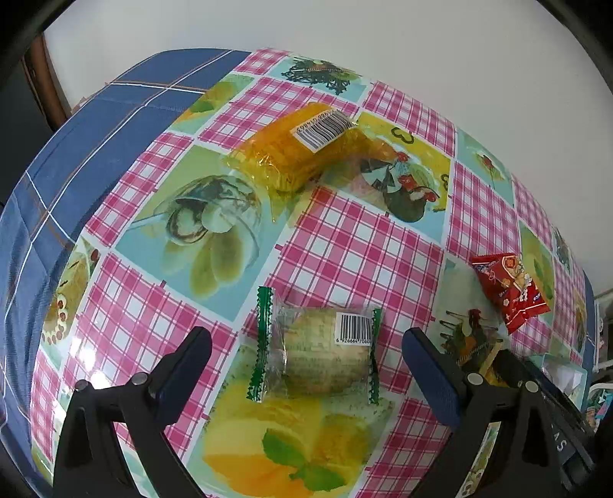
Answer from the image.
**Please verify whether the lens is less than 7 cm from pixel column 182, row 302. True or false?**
False.

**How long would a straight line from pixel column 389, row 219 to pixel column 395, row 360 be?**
Close to 107 mm.

